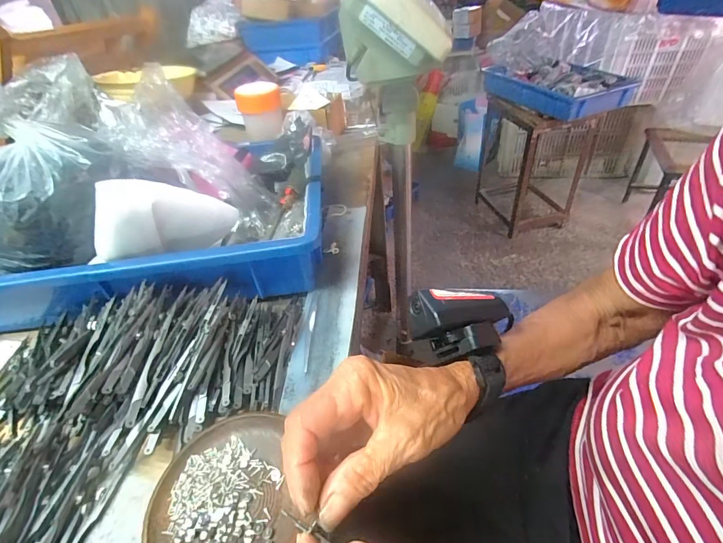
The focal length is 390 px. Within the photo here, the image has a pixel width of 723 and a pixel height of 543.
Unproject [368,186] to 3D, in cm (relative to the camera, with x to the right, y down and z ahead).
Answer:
(1.1, -13.1, 59.9)

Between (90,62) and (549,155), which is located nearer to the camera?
(90,62)

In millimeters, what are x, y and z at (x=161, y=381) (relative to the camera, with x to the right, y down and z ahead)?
(-155, 85, 300)

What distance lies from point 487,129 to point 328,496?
197.1 cm

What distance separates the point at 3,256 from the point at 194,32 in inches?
43.01

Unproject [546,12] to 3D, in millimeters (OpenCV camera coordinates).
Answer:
(773, -1081, 1620)

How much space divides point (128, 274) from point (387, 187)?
1.42 meters

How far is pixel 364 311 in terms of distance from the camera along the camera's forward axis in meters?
1.25

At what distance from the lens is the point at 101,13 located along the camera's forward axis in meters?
1.16

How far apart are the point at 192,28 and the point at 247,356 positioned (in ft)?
4.03

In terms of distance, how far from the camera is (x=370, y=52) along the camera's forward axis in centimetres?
52.8

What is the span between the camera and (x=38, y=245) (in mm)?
355

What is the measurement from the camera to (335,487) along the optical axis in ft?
0.63

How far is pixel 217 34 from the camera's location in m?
1.19

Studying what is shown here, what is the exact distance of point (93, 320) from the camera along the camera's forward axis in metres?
0.35

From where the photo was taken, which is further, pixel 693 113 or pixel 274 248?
pixel 693 113

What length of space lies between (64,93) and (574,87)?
124.8 cm

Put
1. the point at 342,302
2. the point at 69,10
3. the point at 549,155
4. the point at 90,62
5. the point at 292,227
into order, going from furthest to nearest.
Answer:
the point at 549,155
the point at 69,10
the point at 90,62
the point at 292,227
the point at 342,302

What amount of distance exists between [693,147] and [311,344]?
5.565 feet

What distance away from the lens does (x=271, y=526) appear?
0.24 meters

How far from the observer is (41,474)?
0.26 metres

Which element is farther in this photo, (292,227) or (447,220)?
(447,220)

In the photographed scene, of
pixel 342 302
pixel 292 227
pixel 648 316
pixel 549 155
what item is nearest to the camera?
pixel 648 316
